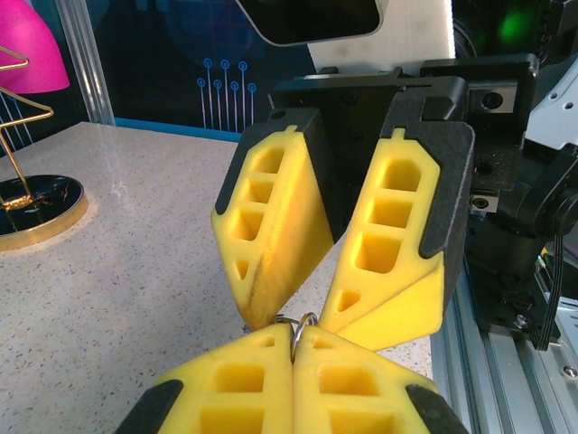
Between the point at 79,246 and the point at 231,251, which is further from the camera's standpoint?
the point at 79,246

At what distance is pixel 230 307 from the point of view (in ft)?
1.138

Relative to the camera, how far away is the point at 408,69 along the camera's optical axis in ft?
0.417

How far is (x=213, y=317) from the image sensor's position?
33.6 cm

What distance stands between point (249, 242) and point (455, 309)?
32.4 centimetres

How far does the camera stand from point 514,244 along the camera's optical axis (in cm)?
34.7

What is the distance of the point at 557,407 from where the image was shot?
0.273m

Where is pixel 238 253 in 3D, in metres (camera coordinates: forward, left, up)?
(0.108, 0.015, -0.011)

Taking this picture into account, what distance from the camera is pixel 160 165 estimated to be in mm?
595

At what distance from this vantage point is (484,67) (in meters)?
0.110

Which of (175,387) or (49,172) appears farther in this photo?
(49,172)

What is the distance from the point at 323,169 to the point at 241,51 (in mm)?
609

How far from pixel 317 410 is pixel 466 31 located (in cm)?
18.5

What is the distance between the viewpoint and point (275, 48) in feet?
2.100

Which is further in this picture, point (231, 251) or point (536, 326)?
point (536, 326)

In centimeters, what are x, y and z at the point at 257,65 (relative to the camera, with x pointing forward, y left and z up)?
(66.5, 5.9, 28.6)

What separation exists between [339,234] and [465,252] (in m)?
0.306
